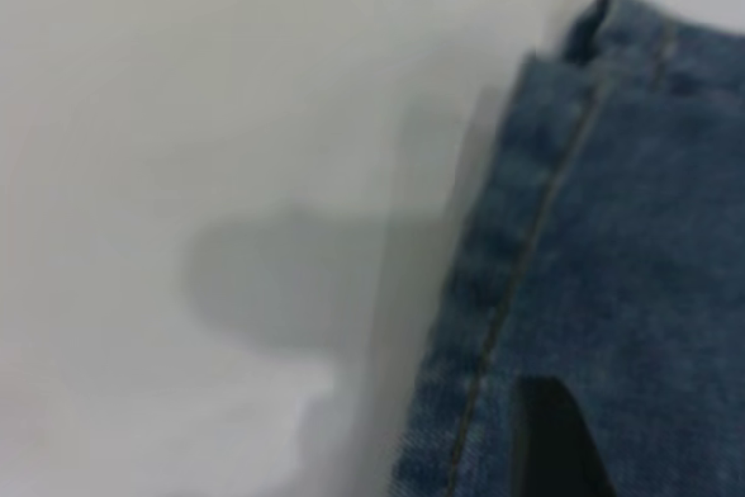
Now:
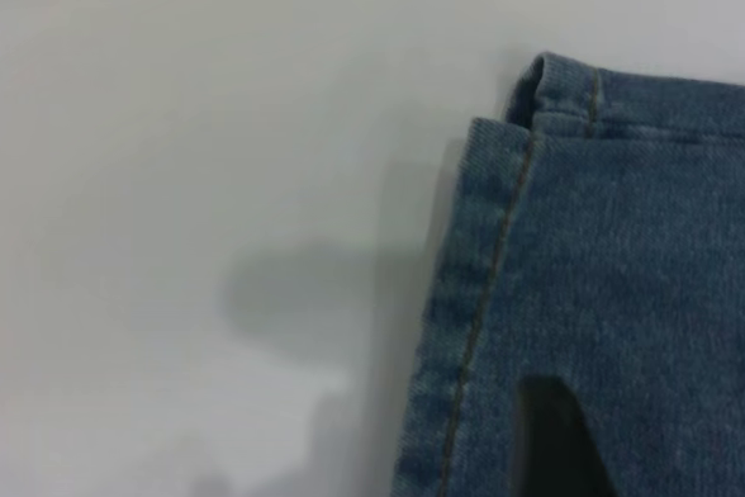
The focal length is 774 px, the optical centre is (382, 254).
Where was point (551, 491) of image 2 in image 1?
on the gripper
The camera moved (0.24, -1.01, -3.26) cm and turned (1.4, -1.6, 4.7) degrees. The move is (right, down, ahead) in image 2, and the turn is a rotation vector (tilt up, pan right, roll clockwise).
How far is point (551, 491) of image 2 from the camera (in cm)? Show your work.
In image 1: it moves with the camera, so can't triangulate
Estimated depth ≈ 9.2 cm
